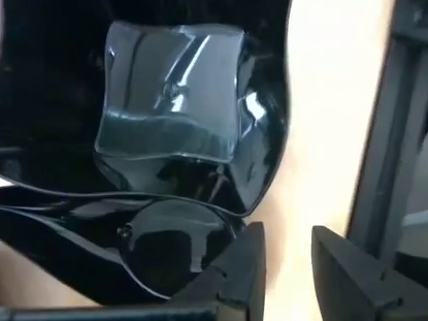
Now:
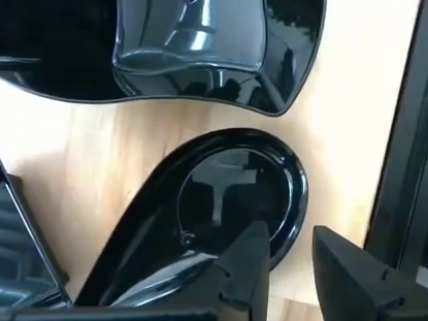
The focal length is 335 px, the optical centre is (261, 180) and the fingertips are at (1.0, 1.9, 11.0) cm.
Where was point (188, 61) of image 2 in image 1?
[167, 150]
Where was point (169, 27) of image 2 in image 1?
[149, 115]
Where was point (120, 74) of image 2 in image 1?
[100, 161]
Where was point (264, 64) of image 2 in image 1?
[235, 158]
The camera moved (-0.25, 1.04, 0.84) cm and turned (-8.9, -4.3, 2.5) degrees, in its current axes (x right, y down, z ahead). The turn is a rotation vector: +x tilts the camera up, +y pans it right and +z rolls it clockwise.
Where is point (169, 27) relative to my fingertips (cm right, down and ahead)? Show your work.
Same point in image 1: (149, 115)
Lens distortion: small
Without the rotation = (149, 115) rotated by (8.9, 4.3, -2.5) degrees = (168, 66)
Disparity in y = 66 − 27 = 39 px
Pixels from centre = 66 − 180 = -114 px
Depth = (focal length × move down − pixels from centre × move ahead) ÷ disparity = (335 × 1.04 − (-114) × 0.84) ÷ 39 = (348.4 − (-95.76)) ÷ 39 = 444.16 ÷ 39 = 11.4 cm
Right of the camera = (x − centre x) × depth ÷ focal length = (169 − 261) × 11.4 ÷ 335 = -3.1 cm
Down from the camera = (y − centre y) × depth ÷ focal length = (27 − 180) × 11.4 ÷ 335 = -5.2 cm
Offset = (right, down, depth) − fingertips = (-3.1, -5.2, 11.4) − (1.0, 1.9, 11.0) = (-4.1, -7.1, 0.4) cm
Between the fingers? no
